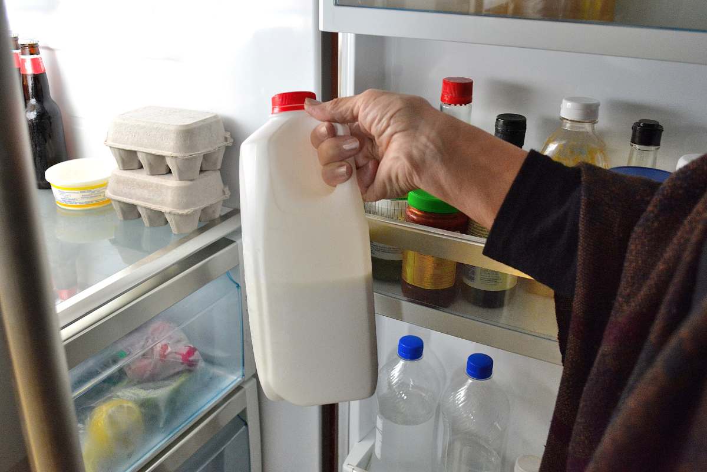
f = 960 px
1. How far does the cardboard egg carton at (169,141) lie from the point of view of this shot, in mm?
1138 mm.
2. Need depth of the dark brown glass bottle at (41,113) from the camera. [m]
1.298 m.
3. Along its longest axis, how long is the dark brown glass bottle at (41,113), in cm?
20.1 cm.
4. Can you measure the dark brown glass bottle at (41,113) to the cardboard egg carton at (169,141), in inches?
10.4 in.
